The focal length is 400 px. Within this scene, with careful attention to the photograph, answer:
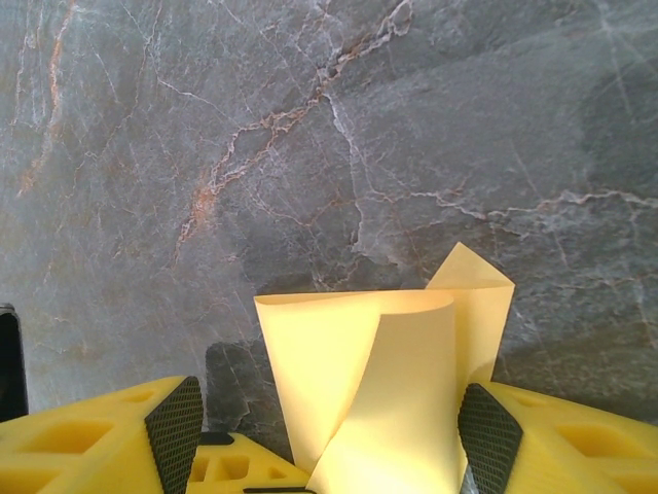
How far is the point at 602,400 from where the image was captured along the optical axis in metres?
0.08

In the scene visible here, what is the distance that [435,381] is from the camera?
0.286 ft

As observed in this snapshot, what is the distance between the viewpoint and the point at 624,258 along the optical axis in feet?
0.23

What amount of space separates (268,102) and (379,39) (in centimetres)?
3.6

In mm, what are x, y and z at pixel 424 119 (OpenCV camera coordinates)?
(19, -26, 85)

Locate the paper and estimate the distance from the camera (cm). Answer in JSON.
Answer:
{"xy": [380, 360], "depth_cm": 9.5}

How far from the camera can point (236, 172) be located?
12.2cm

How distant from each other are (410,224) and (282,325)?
0.05 m

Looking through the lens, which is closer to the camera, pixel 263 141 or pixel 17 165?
pixel 263 141

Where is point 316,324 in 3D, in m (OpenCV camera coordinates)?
(-0.005, 0.023, 0.112)

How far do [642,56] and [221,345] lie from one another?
140 mm

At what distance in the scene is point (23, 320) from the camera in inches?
11.60

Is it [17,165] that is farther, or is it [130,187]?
[17,165]

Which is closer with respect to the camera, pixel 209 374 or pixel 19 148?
pixel 209 374

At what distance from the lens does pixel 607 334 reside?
0.07 meters

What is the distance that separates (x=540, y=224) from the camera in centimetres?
7.6

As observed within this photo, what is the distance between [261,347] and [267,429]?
32mm

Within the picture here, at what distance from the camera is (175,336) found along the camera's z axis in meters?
0.17
